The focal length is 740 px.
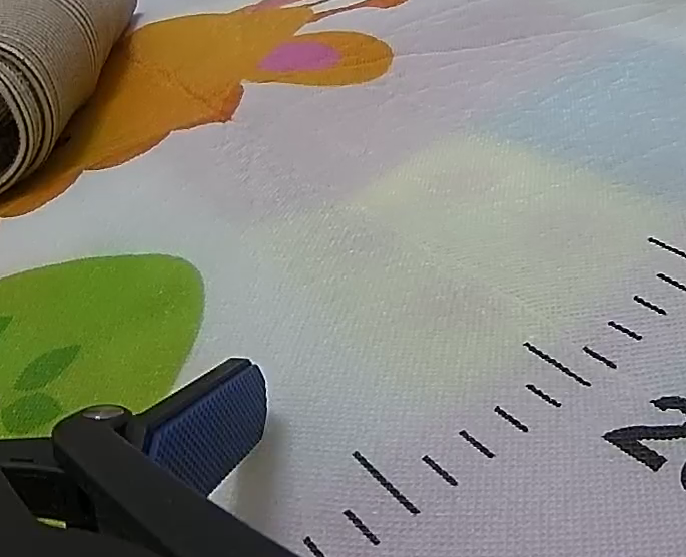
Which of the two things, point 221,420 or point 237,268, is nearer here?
point 221,420

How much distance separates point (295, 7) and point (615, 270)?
0.854ft

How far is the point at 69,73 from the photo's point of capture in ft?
0.985

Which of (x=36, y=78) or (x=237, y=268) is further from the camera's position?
(x=36, y=78)

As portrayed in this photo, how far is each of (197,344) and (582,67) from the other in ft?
0.594

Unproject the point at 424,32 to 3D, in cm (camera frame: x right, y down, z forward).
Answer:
(3.4, -10.8, 31.5)

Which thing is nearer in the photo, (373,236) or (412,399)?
(412,399)

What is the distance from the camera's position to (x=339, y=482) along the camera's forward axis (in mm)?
146

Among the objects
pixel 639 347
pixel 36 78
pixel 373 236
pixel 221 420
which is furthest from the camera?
pixel 36 78

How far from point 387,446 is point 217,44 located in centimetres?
26.3

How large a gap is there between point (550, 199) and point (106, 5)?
10.50 inches

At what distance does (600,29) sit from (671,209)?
13.9cm

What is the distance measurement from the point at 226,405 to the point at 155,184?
154 millimetres

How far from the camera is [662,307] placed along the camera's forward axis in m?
0.163

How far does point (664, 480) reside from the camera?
128 millimetres

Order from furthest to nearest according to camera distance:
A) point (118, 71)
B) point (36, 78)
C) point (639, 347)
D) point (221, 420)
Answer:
1. point (118, 71)
2. point (36, 78)
3. point (639, 347)
4. point (221, 420)

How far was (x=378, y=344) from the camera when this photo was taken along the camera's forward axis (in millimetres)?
176

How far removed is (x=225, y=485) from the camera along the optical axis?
151 mm

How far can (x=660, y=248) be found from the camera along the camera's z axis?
0.179 metres

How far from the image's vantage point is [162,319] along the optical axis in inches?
7.94

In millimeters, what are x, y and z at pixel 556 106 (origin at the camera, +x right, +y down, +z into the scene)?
(74, -60, 250)

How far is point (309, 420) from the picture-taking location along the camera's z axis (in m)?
0.161

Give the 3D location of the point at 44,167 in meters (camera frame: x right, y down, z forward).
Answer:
(-0.129, -0.043, 0.298)
